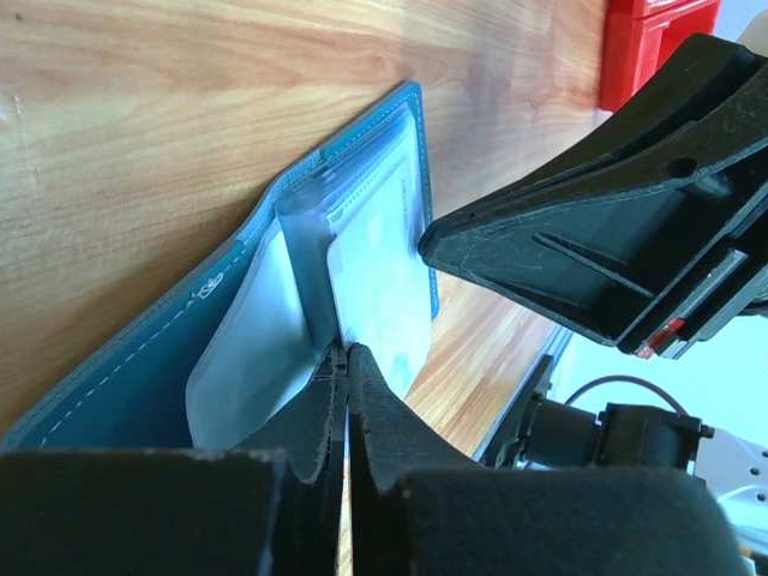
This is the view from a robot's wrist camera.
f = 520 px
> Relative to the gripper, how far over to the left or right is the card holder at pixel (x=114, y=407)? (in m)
left by 0.044 meters
